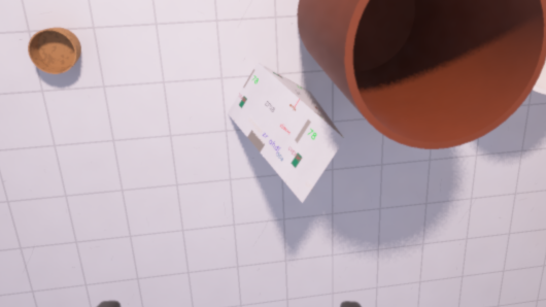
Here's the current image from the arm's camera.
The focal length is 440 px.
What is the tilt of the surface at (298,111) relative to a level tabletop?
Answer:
64°
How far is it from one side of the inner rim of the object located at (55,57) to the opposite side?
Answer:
3 cm
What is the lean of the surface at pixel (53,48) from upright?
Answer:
90°
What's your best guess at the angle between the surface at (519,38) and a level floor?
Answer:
89°
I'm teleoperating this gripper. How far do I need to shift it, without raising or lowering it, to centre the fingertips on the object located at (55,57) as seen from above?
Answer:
13 cm
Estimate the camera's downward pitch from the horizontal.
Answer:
65°
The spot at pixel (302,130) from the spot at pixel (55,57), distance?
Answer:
20 cm
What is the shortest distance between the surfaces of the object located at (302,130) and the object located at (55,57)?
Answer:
13 cm
